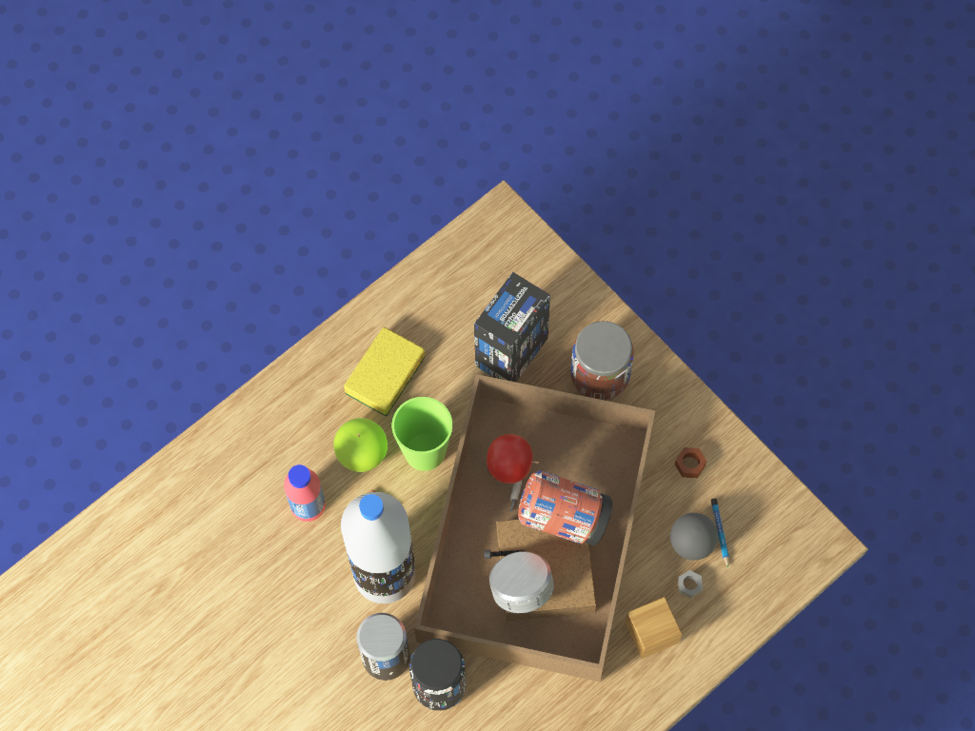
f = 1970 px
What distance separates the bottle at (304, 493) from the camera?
Close to 2.71 m.
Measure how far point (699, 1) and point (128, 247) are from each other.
Looks like 1.25 m.
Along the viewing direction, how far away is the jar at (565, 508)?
Roughly 2.68 m from the viewpoint.
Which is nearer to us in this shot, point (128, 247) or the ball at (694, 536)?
Should be the ball at (694, 536).
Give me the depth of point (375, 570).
The camera is 2.61 m from point (375, 570).
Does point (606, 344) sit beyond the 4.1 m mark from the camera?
Nope.
